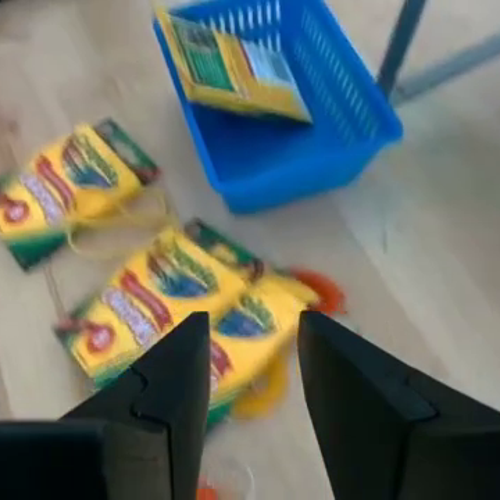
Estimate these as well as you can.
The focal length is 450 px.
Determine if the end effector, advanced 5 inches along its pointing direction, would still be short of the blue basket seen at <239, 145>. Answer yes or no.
Yes
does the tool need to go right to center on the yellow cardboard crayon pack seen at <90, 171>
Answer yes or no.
No
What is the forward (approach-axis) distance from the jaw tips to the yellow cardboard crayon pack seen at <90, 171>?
Around 21.8 centimetres to go.
